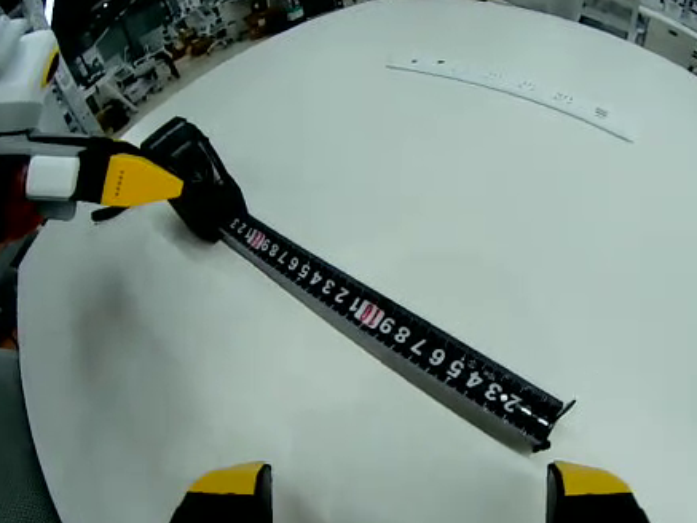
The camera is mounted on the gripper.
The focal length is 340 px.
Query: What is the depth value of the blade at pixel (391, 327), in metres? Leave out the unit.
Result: 0.159
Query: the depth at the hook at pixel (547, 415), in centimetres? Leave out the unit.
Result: 11.2
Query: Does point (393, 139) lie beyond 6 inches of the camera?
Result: Yes
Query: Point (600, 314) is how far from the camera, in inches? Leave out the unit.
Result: 5.7
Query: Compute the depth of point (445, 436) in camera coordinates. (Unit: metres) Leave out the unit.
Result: 0.132
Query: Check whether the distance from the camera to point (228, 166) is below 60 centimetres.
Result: Yes
